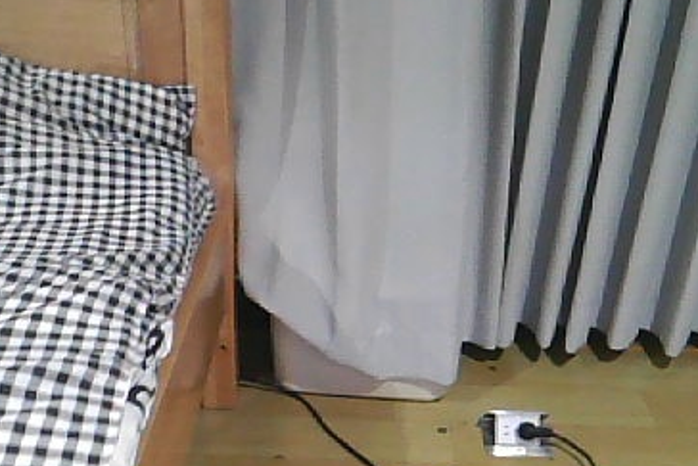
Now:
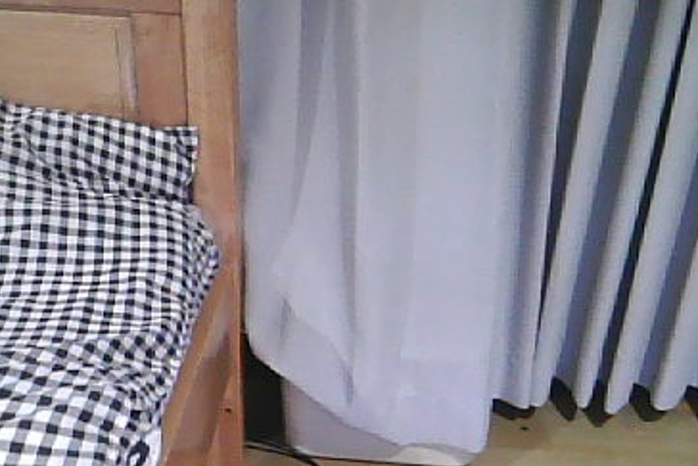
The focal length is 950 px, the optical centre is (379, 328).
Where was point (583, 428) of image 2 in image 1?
[546, 368]
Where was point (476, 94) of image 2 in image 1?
[442, 57]
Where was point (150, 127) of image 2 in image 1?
[152, 85]
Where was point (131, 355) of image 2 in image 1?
[144, 268]
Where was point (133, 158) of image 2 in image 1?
[138, 112]
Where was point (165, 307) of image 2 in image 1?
[171, 233]
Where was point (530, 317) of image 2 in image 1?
[495, 264]
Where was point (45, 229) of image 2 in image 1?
[64, 169]
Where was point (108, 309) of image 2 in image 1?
[122, 233]
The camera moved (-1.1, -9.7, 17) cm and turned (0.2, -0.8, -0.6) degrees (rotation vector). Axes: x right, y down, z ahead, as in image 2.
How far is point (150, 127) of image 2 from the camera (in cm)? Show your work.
In image 1: (152, 85)
Lens distortion: small
Without the rotation = (152, 85) rotated by (-0.2, 0.8, 0.6) degrees = (169, 87)
Disparity in y = 87 - 127 = -40 px
Pixels from centre = 87 - 328 = -241 px
Depth = (focal length * move down - pixels from centre * move ahead) / disparity = (950 * (-9.7) - (-241) * 17) / (-40) = (-9215 - (-4097)) / (-40) = -5118 / (-40) = 128.0 cm
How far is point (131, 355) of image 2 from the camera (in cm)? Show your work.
In image 1: (144, 268)
Lens distortion: small
Without the rotation = (144, 268) rotated by (-0.2, 0.8, 0.6) degrees = (159, 269)
Disparity in y = 269 - 355 = -86 px
Pixels from centre = 269 - 328 = -59 px
Depth = (focal length * move down - pixels from centre * move ahead) / disparity = (950 * (-9.7) - (-59) * 17) / (-86) = (-9215 - (-1003)) / (-86) = -8212 / (-86) = 95.5 cm
